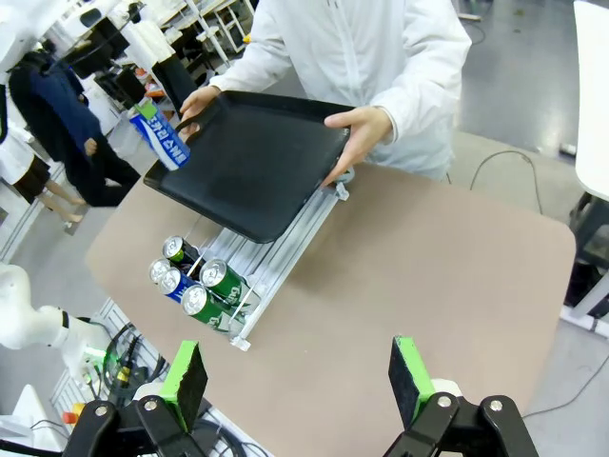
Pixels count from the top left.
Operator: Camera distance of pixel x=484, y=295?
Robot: 0.514 meters.
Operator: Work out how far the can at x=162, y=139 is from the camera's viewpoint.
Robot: 0.508 meters.
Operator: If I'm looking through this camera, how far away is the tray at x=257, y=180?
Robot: 0.591 meters.
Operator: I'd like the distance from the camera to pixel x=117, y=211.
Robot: 1.014 meters.
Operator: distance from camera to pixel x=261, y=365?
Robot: 0.589 meters.
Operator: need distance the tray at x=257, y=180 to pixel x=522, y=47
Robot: 2.707 meters.
